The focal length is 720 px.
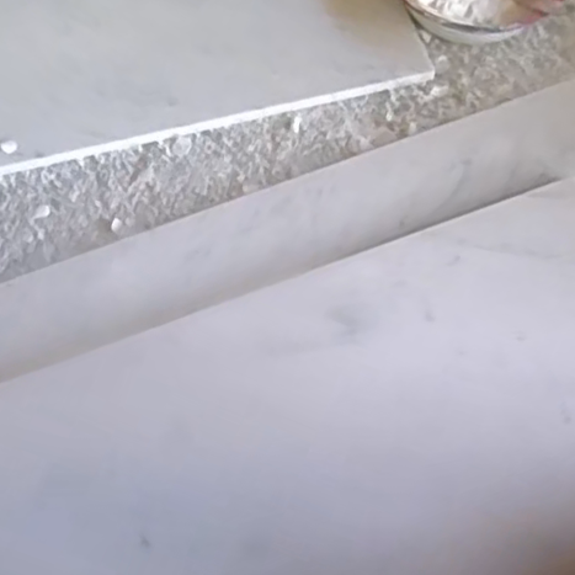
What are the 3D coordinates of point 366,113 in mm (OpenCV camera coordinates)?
(71, -151, 680)

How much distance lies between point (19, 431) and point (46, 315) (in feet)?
0.349

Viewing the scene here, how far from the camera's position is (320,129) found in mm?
673

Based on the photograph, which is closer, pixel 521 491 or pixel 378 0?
pixel 521 491

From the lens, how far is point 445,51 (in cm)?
71.5

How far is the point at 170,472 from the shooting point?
492mm

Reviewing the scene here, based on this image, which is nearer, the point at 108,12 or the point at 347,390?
the point at 347,390

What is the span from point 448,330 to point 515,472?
117mm

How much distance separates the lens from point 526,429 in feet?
1.669

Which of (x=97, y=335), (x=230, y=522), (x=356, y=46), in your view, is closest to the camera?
(x=230, y=522)

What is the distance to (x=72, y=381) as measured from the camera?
529 mm

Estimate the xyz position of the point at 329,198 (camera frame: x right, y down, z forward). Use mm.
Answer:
(35, -71, 623)

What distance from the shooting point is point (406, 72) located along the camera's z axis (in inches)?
27.58

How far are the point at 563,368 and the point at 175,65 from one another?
0.437 m

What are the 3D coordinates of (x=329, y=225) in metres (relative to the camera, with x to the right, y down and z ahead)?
(0.035, -0.048, 0.612)

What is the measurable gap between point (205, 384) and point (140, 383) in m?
0.048

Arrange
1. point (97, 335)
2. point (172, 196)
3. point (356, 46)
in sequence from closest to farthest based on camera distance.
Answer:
point (97, 335) → point (172, 196) → point (356, 46)

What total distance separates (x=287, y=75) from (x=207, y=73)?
7.3cm

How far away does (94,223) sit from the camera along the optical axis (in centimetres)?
62.7

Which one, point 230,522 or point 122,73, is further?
point 122,73

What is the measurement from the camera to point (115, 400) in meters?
0.518

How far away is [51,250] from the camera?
61.5 centimetres

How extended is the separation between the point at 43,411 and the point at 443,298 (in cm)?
31.4
